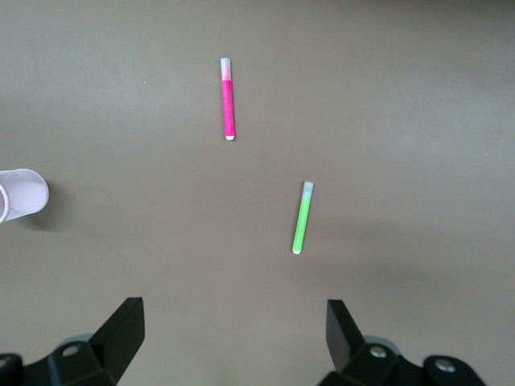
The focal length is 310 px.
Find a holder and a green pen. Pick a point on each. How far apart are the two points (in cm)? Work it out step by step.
Holder: pixel (20, 195), depth: about 47.9 cm
Green pen: pixel (302, 218), depth: about 55.8 cm
Offset across the image: about 44.9 cm
Depth offset = 55.8 - 47.9 = 7.9 cm
Distance = sqrt(offset across the image^2 + depth offset^2) = sqrt(44.9^2 + 7.9^2) = 45.6 cm
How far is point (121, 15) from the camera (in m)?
0.51
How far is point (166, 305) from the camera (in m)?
0.60
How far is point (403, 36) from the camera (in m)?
0.51
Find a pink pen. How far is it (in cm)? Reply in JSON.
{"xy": [227, 98], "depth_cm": 52.3}
